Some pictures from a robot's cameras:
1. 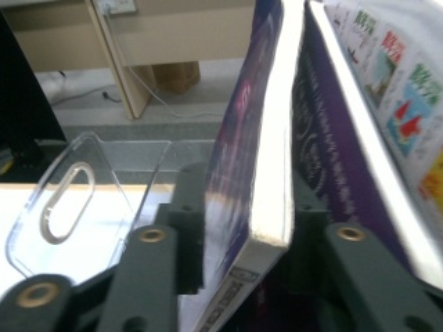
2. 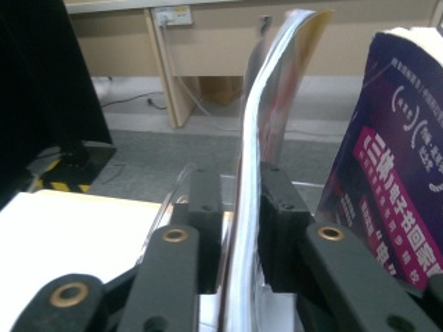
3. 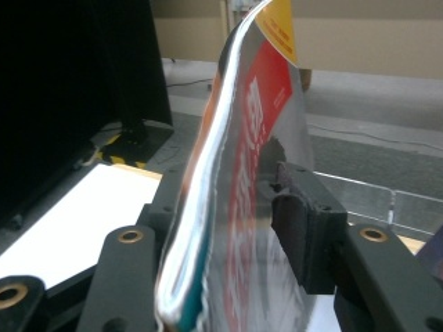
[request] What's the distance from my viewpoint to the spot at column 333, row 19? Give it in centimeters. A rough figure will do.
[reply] 129 centimeters
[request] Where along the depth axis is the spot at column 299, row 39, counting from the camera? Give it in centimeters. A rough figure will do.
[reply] 140 centimeters
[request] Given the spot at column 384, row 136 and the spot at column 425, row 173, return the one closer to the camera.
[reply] The spot at column 425, row 173
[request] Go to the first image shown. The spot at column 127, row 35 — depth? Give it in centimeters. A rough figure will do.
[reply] 145 centimeters
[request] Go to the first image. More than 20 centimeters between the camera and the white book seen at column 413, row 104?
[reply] No
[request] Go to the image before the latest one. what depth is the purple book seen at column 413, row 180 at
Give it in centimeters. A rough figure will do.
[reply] 14 centimeters
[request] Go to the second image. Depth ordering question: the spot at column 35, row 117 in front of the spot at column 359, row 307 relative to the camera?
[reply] No
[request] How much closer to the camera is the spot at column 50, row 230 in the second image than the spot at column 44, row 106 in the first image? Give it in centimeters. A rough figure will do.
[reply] 84 centimeters
